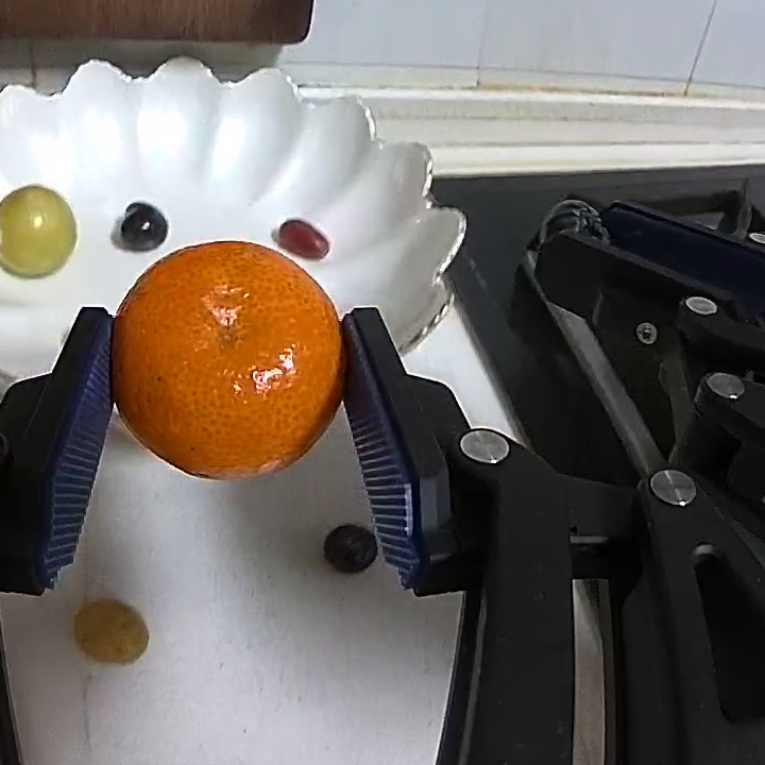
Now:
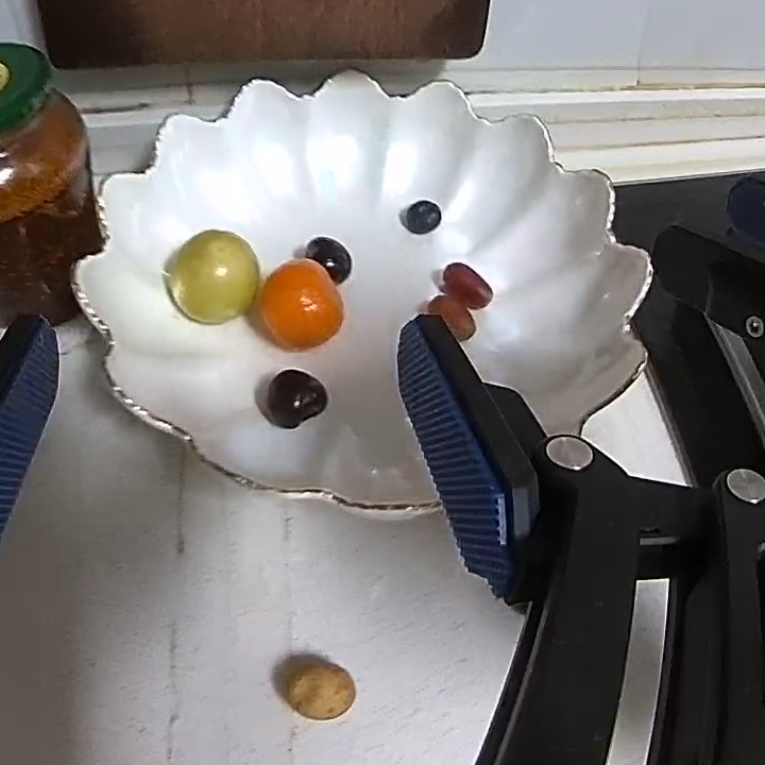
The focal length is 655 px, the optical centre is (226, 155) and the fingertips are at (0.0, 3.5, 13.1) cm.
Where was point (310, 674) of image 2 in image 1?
[98, 613]
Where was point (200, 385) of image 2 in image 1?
[11, 331]
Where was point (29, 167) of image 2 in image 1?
out of view
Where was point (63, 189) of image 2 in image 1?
out of view
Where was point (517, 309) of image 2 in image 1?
[336, 276]
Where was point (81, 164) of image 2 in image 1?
out of view
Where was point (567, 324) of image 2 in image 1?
[384, 286]
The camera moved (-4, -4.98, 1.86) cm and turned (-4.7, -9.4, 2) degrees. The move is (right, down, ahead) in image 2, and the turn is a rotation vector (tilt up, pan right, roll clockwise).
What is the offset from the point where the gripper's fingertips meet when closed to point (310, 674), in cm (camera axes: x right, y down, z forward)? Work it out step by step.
In image 1: (98, 613)
Lens distortion: too large to triangulate
Estimated depth ≈ 19.2 cm
Right of the camera ≈ 3.2 cm
Down from the camera ≈ 20.0 cm
From the fingertips = (right, down, depth) − fingertips = (3.2, 20.0, 19.2) − (0.0, 3.5, 13.1) = (3.2, 16.5, 6.1) cm
If I closed now, would that point be between the fingertips? no
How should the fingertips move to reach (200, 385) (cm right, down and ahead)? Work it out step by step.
In image 1: (11, 331)
Lens distortion: noticeable, but triangulation still works here
Without the rotation = (11, 331) rotated by (4.7, 9.4, -2) degrees = (133, 274)
Shift in y = 274 − 385 = -111 px
Pixels from centre = 274 − 155 = 119 px
Depth = (focal length × move down − pixels from centre × move ahead) / shift = (655 × (-4.98) − 119 × 1.86) / (-111) = (-3261.9 − 221.34) / (-111) = -3483.24 / (-111) = 31.4 cm
Right of the camera ≈ -1.3 cm
Down from the camera ≈ 11.5 cm
From the fingertips = (right, down, depth) − fingertips = (-1.3, 11.5, 31.4) − (0.0, 3.5, 13.1) = (-1.3, 8.0, 18.3) cm
If I closed now, would that point be between the fingertips? no
